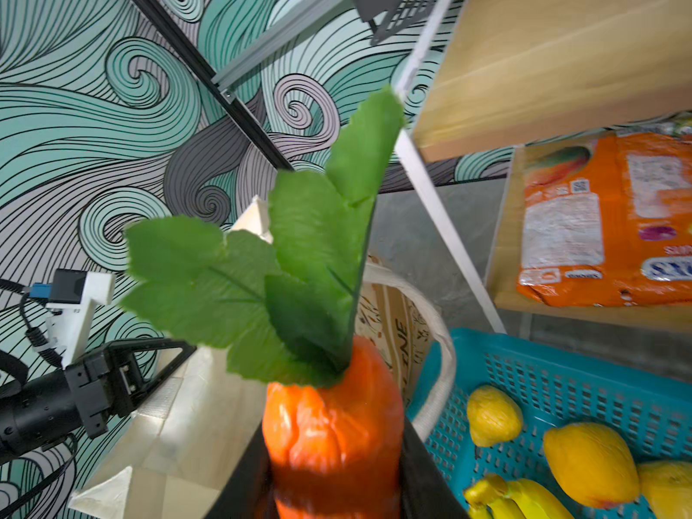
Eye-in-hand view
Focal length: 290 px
Prompt: Can you estimate how far the surface at (382, 475) is from the surface at (381, 56), in centimeters? Tell me briefly.
Response: About 58.5 cm.

Prompt: Say how far the surface at (320, 59) is from the surface at (40, 345). [centimeters] Tell me briefly.
Response: Approximately 57.4 cm.

Prompt: How much is the distance from the surface at (646, 75) to the surface at (56, 432), in centimeters? Tell me briefly.
Response: The distance is about 45.5 cm.

Prompt: Estimate how far from the lens the surface at (56, 432) is. [centimeters] Tell me briefly.
Response: 25.4 cm from the camera.

